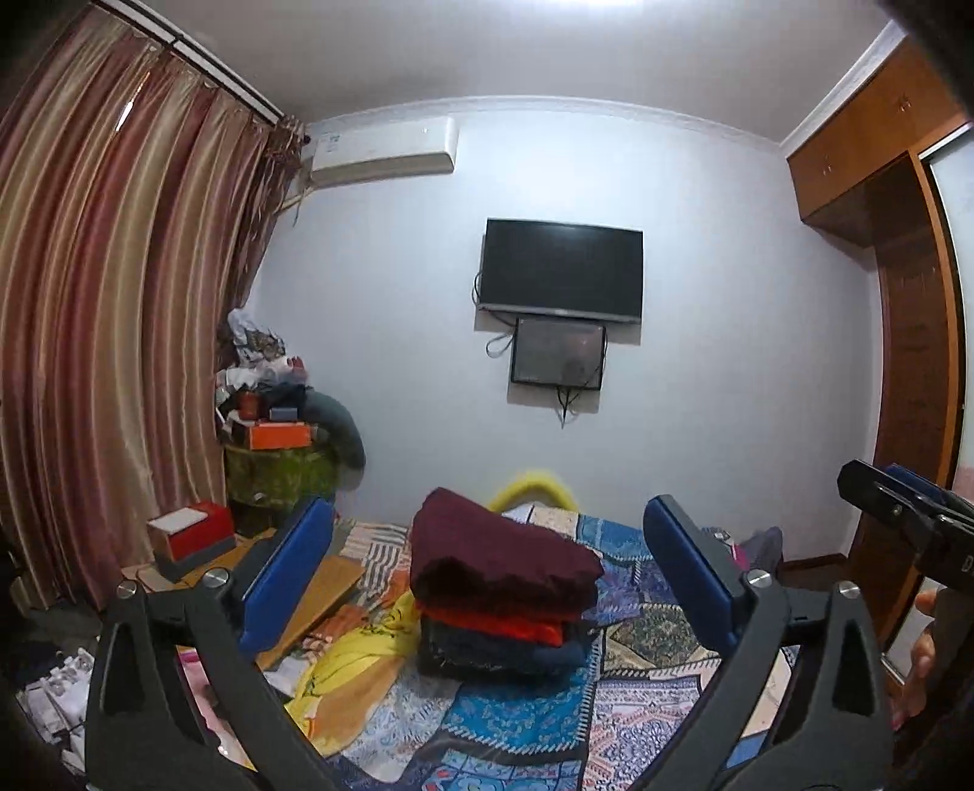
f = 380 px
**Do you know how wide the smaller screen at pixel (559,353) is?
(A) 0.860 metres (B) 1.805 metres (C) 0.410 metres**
(C)

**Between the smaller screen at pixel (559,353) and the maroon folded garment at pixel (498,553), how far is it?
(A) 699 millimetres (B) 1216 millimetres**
(B)

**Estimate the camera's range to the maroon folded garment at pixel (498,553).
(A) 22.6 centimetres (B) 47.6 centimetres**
(B)

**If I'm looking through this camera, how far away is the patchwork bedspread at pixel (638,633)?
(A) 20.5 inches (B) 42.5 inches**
(A)

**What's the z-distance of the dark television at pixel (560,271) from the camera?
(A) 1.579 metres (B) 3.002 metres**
(A)

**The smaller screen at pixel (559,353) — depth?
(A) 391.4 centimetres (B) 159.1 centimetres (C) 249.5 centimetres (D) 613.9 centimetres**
(B)

